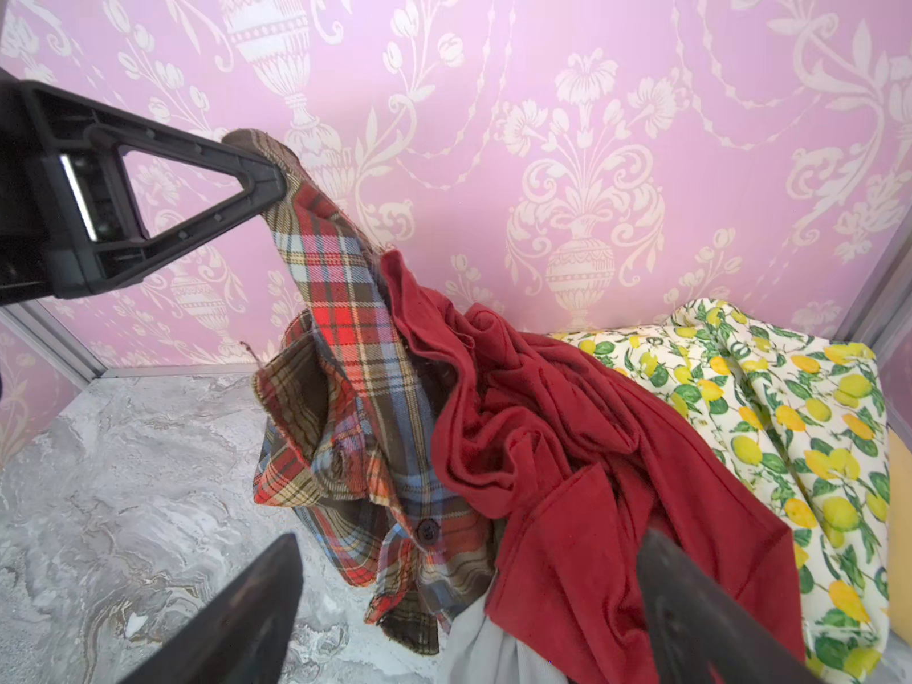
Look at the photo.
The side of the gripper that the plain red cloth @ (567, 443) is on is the right.
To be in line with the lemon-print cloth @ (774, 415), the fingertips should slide 10.6 in to the right.
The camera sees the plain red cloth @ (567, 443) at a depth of 11.3 in.
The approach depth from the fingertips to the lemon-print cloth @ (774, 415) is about 8.0 in.
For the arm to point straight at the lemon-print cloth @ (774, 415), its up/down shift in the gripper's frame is 4.8 in down.
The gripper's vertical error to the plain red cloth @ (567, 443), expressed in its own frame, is 4.4 in down.
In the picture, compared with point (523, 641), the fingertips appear higher.
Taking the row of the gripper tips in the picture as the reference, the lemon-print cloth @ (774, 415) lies above it.
